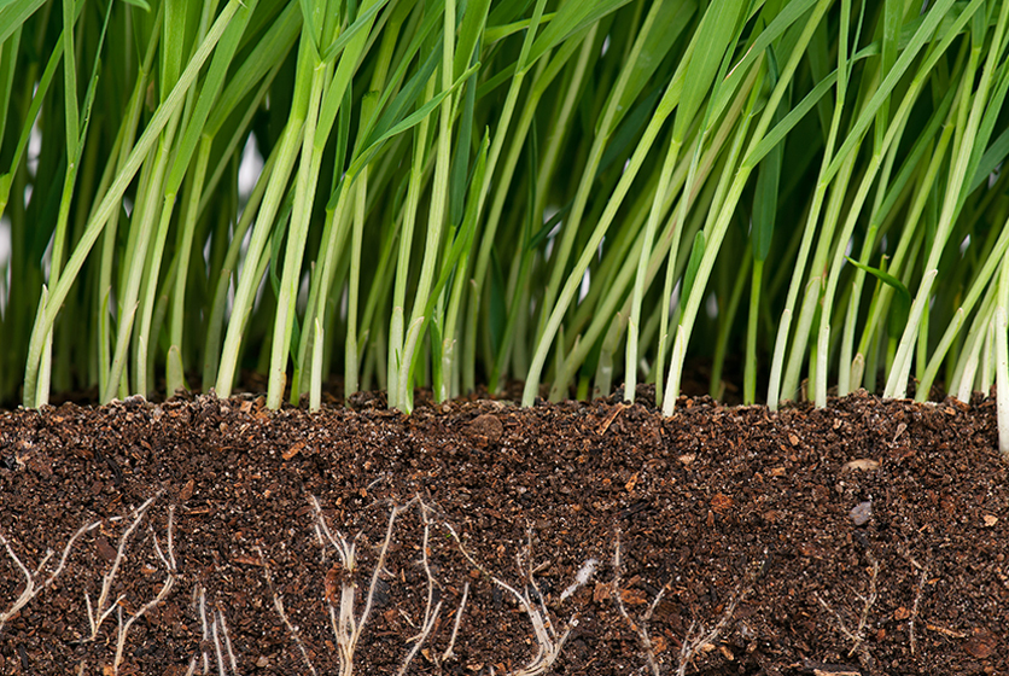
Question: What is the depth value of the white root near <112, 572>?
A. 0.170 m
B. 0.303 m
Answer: A. 0.170 m

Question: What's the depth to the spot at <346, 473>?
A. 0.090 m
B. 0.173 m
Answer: B. 0.173 m

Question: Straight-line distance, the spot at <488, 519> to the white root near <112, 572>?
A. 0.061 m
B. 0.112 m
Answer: A. 0.061 m

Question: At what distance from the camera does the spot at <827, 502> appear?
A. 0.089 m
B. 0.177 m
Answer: B. 0.177 m

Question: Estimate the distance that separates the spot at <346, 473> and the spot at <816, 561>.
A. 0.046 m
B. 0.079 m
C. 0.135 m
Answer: B. 0.079 m

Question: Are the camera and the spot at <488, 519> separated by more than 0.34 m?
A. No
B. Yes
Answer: A. No

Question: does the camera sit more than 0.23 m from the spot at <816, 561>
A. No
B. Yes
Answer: A. No

